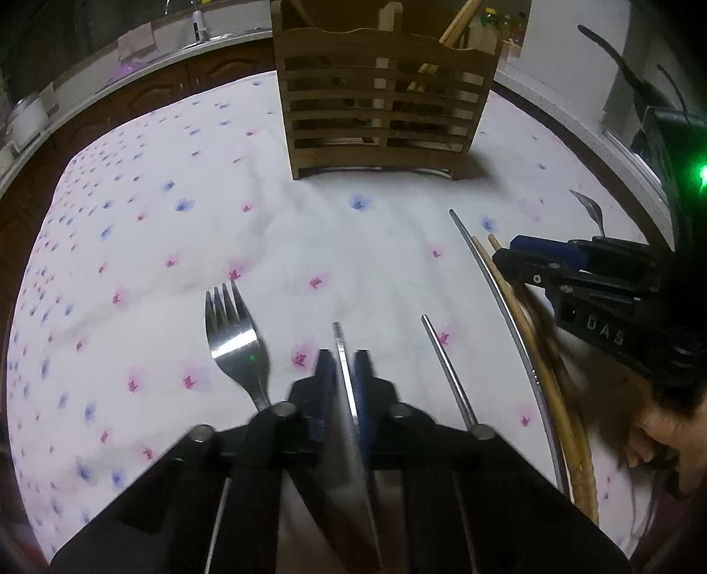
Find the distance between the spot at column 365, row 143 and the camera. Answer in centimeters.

17.7 centimeters

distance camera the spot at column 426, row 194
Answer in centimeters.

18.7 centimeters

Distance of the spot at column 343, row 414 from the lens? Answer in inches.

4.4 inches

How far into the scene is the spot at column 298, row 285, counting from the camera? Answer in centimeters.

14.4 centimeters

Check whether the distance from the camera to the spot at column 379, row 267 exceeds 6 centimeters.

yes

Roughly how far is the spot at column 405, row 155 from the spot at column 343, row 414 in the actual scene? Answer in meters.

0.180 meters

